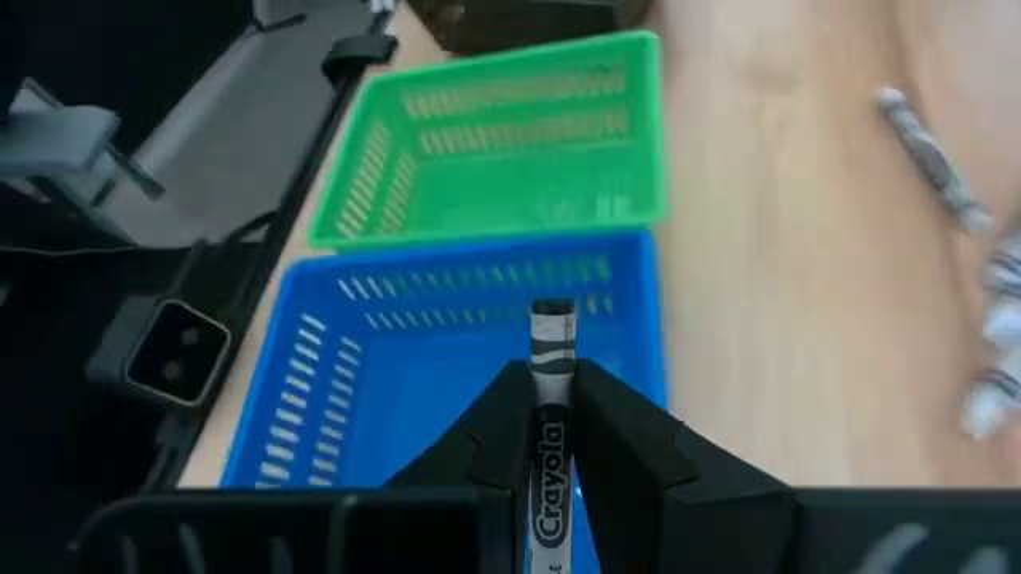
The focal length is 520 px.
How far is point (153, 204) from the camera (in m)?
1.834
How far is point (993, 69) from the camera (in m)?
0.244
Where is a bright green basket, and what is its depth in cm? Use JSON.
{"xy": [504, 144], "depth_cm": 29.5}
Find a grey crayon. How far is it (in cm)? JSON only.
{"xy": [930, 158], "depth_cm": 22.5}
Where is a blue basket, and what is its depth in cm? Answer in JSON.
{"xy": [399, 326], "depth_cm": 24.7}
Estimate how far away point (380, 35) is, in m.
0.390
